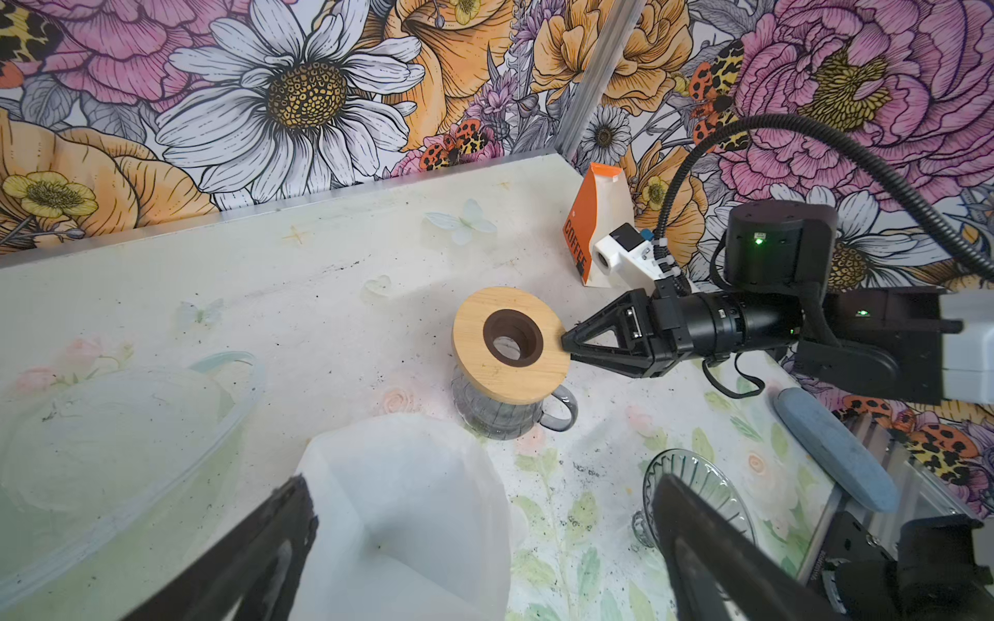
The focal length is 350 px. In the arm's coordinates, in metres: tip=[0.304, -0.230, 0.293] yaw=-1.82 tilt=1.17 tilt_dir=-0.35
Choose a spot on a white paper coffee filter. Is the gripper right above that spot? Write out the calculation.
White paper coffee filter: at (409, 511)
Spot straight below the gripper: (426, 556)
Gap right in the image: about -0.011 m
Gap up in the image: about 0.022 m
Image right, in the arm's axes = (cos(yaw), sin(yaw)) = (cos(-1.82), sin(-1.82)) = (-0.247, -0.969)
Image up, in the arm's axes = (-sin(yaw), cos(yaw)) = (0.969, -0.247)
Move = gap right * image right + gap up * image up = -0.011 * (-0.247, -0.969) + 0.022 * (0.969, -0.247) = (0.024, 0.005) m
Goal = tip + move = (0.304, -0.230) + (0.024, 0.005) = (0.328, -0.225) m
Distance to move = sqrt(0.024^2 + 0.005^2) = 0.025 m
Lined up (within 0.02 m)? 0.025 >= 0.02, so no
